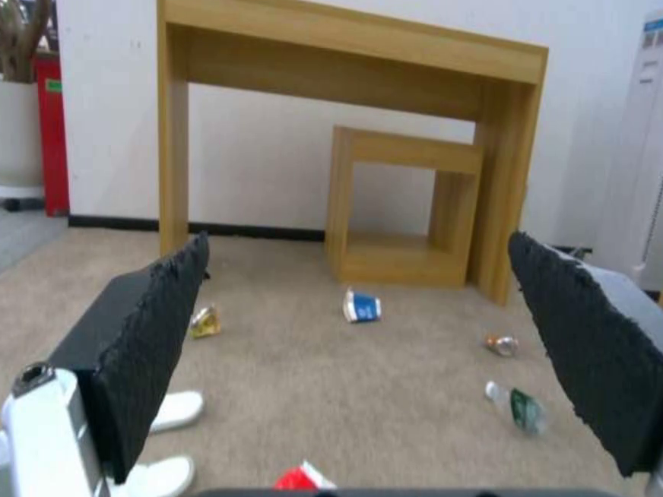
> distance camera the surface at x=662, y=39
1.63 metres, roughly.
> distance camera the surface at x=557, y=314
0.10 metres, roughly.
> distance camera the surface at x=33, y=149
1.79 metres, roughly.
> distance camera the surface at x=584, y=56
2.04 metres, roughly.
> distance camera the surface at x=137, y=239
1.66 metres, roughly.
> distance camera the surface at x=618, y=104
2.14 metres, roughly.
